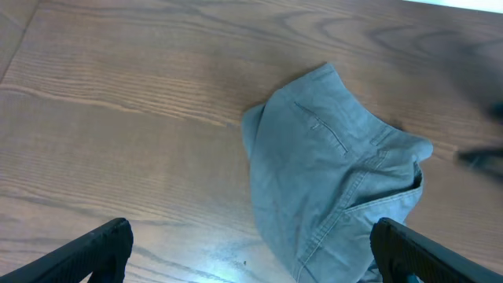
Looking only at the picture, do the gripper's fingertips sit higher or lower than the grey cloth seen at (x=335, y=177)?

The gripper's fingertips are lower in the picture.

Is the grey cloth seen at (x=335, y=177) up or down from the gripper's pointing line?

Go down.

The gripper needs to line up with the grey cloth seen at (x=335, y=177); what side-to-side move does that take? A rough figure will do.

Best guess: 6in right.

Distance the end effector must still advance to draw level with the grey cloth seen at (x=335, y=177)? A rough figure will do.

The grey cloth seen at (x=335, y=177): 12in.

